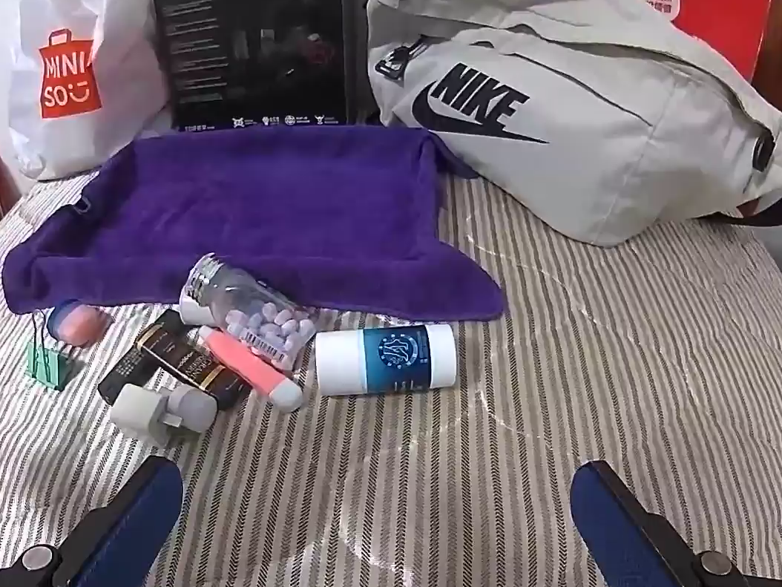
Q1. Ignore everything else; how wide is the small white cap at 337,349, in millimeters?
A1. 26 mm.

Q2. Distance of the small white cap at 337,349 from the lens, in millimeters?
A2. 241 mm.

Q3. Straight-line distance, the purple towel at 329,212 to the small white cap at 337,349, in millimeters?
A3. 172 mm.

